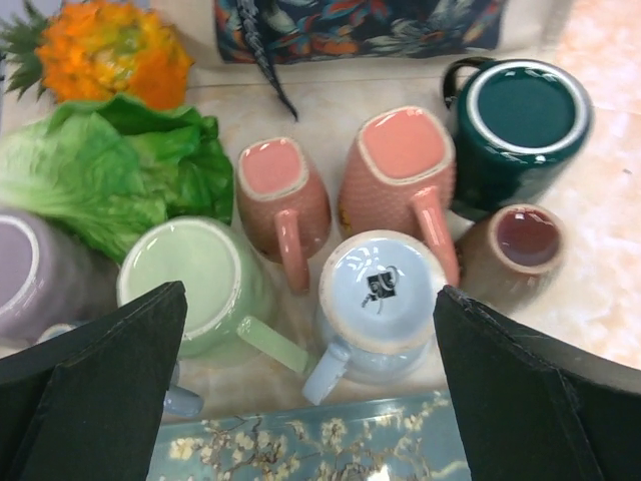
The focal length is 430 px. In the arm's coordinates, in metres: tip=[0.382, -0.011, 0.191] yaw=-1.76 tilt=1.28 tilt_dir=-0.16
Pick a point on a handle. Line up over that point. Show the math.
Handle: at (293, 261)
Spot straight below the gripper: (326, 347)
Error right in the picture: about -0.020 m
Error up in the picture: about 0.056 m
Picture right, in the arm's axes = (cos(yaw), sin(yaw)) = (cos(-1.76), sin(-1.76)) = (-0.188, -0.982)
Picture up, in the arm's axes = (-sin(yaw), cos(yaw)) = (0.982, -0.188)
Move = error right * picture right + error up * picture up = -0.020 * (-0.188, -0.982) + 0.056 * (0.982, -0.188) = (0.059, 0.009) m
New position = tip + move = (0.382, -0.011) + (0.059, 0.009) = (0.441, -0.002) m
Distance to move = sqrt(0.059^2 + 0.009^2) = 0.060 m
Lined up before the move (within 0.02 m)? 0.060 >= 0.02, so no
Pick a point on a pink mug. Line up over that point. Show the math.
Pink mug: at (397, 189)
Spot straight below the gripper: (326, 347)
Error right in the picture: about 0.043 m
Error up in the picture: about 0.078 m
Picture right, in the arm's axes = (cos(yaw), sin(yaw)) = (cos(-1.76), sin(-1.76)) = (-0.188, -0.982)
Picture up, in the arm's axes = (-sin(yaw), cos(yaw)) = (0.982, -0.188)
Move = error right * picture right + error up * picture up = 0.043 * (-0.188, -0.982) + 0.078 * (0.982, -0.188) = (0.069, -0.057) m
New position = tip + move = (0.382, -0.011) + (0.069, -0.057) = (0.451, -0.068) m
Distance to move = sqrt(0.069^2 + (-0.057)^2) = 0.089 m
Lined up before the move (within 0.02 m)? 0.089 >= 0.02, so no
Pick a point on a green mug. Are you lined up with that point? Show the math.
Green mug: at (190, 251)
Spot straight below the gripper: (326, 347)
Error right in the picture: about -0.076 m
Error up in the picture: about 0.053 m
Picture right, in the arm's axes = (cos(yaw), sin(yaw)) = (cos(-1.76), sin(-1.76)) = (-0.188, -0.982)
Picture up, in the arm's axes = (-sin(yaw), cos(yaw)) = (0.982, -0.188)
Move = error right * picture right + error up * picture up = -0.076 * (-0.188, -0.982) + 0.053 * (0.982, -0.188) = (0.066, 0.065) m
New position = tip + move = (0.382, -0.011) + (0.066, 0.065) = (0.448, 0.054) m
Distance to move = sqrt(0.066^2 + 0.065^2) = 0.093 m
Lined up (within 0.02 m)? 0.093 >= 0.02, so no
